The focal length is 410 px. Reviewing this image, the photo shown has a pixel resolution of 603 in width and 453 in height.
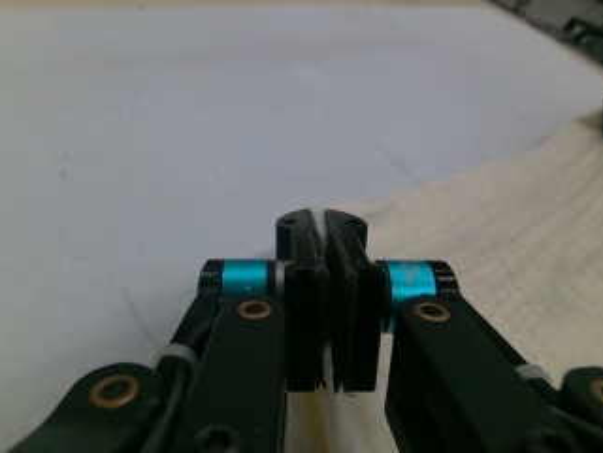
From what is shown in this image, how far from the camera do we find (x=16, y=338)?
0.356 feet

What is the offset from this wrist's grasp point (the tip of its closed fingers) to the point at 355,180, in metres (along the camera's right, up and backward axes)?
(0.022, 0.029, -0.082)

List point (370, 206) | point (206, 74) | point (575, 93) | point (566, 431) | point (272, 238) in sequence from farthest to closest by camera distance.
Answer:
point (575, 93) > point (206, 74) > point (370, 206) > point (272, 238) > point (566, 431)

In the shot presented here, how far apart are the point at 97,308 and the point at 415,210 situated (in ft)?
0.46

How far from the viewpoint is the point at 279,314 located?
0.07 meters

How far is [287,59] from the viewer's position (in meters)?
0.26

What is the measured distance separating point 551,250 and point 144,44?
9.33 inches

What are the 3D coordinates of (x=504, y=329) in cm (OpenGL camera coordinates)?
(7.7, -3.9, -15.9)

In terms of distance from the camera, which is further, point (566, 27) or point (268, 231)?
point (566, 27)

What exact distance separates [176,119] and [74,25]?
9.6cm

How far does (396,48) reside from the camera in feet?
1.03

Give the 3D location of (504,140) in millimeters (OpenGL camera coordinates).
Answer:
(127, 54, -264)

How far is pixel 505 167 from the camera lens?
24.1cm

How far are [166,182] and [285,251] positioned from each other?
0.08 m

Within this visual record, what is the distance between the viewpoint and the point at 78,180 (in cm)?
15.0

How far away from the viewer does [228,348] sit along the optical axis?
61mm

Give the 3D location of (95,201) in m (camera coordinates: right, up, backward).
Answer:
(-0.076, 0.009, -0.146)

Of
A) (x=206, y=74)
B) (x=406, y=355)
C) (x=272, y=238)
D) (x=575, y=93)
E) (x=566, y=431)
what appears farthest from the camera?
(x=575, y=93)

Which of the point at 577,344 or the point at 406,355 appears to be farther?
the point at 577,344

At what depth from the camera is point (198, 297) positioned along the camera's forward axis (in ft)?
0.27

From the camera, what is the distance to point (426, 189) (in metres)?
0.21

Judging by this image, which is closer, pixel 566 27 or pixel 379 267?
pixel 379 267

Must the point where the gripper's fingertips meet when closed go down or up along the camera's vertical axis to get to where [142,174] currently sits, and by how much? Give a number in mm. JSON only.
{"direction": "up", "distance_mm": 28}

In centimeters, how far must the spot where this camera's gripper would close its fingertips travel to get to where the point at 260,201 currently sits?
6.2

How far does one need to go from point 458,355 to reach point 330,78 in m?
0.22

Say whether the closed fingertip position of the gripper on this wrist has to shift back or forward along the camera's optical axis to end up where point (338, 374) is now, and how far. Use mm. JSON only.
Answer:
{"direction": "back", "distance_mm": 27}
